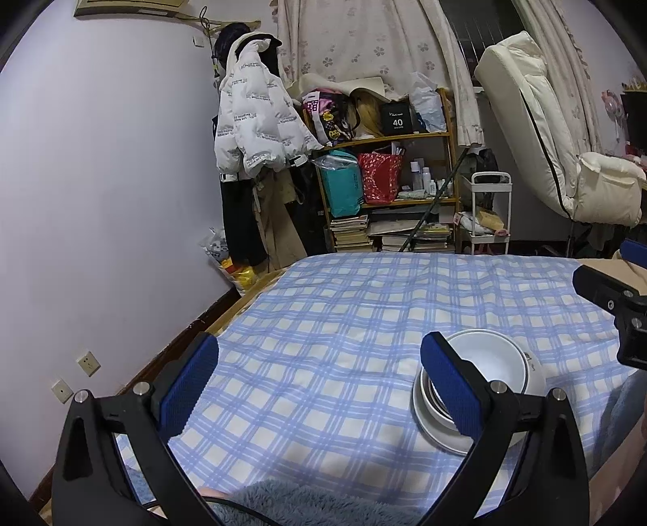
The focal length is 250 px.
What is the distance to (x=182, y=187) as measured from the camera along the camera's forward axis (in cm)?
112.3

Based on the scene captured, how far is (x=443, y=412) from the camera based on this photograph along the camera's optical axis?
8.41 inches

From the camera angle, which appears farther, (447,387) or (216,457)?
(216,457)

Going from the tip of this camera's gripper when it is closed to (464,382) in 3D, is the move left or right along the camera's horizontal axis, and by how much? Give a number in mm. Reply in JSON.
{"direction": "right", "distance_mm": 49}

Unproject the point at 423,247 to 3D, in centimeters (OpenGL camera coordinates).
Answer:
(54.4, 8.1, -123.9)

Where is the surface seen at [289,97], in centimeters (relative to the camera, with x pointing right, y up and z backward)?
(-15.0, 81.5, -102.7)

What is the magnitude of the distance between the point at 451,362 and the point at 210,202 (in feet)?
4.709

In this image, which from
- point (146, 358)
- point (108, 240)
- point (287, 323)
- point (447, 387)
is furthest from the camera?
point (146, 358)

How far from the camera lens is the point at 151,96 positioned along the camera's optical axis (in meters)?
0.848

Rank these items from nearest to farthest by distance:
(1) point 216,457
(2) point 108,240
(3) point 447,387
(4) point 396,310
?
(3) point 447,387, (1) point 216,457, (4) point 396,310, (2) point 108,240

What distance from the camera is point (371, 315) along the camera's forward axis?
1.481 ft

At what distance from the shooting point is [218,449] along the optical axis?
246mm

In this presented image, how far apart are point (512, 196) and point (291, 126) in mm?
1308

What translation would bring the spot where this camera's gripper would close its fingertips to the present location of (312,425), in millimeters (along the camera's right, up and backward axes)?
(-10, -177, -148)

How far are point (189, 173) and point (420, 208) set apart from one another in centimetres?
121.7

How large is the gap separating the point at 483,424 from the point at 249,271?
51.40 inches

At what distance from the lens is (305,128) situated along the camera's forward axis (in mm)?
1052

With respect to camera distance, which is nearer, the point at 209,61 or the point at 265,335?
the point at 265,335

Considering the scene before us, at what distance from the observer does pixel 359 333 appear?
1.370ft

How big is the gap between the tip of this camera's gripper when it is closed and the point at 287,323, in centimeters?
37.1

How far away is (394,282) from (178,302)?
3.534 feet

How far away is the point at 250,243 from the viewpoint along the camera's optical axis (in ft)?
3.993

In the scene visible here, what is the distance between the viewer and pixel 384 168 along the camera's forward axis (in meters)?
1.095

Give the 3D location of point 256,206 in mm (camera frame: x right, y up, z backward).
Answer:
(-306, 276, -1170)

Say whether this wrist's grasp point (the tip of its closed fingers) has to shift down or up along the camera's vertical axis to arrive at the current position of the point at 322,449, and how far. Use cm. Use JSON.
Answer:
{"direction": "down", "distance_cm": 19.1}

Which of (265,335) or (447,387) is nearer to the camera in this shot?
(447,387)

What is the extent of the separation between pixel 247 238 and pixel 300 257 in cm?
30.0
